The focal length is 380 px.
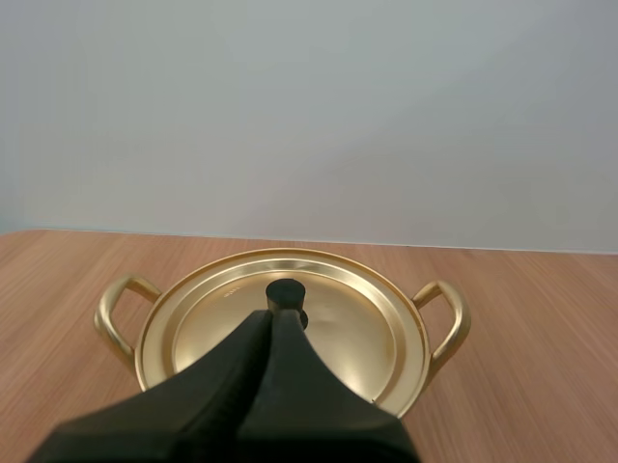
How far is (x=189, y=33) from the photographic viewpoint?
0.336 m

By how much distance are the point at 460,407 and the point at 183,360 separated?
0.626ft

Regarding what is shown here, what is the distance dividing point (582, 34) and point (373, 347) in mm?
347

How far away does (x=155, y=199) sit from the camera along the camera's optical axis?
1.372 feet

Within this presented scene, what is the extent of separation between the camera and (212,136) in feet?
1.257

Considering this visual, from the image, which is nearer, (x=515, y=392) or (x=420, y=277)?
(x=515, y=392)

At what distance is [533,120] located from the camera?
14.89 inches

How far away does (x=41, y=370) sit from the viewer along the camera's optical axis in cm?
26.9

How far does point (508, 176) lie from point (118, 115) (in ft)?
1.353

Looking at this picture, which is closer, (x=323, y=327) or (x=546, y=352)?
(x=323, y=327)

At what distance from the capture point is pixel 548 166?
0.402m

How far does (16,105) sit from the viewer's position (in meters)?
0.366

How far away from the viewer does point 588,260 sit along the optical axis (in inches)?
17.47

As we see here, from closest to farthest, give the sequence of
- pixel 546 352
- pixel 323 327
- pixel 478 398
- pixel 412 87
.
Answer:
pixel 323 327 < pixel 478 398 < pixel 546 352 < pixel 412 87

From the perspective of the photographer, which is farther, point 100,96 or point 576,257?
point 576,257

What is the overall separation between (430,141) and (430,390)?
24.2cm

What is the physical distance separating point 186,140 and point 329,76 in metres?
0.158

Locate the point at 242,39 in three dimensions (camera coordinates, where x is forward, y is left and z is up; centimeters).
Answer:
(33.9, 6.6, 17.4)

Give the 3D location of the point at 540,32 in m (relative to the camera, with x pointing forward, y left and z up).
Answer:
(0.339, -0.205, 0.182)

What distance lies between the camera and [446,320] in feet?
1.116

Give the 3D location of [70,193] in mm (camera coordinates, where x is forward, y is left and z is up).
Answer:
(414, 273, 42)

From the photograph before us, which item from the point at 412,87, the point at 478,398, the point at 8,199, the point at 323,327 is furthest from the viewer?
the point at 8,199

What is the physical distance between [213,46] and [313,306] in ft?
0.834
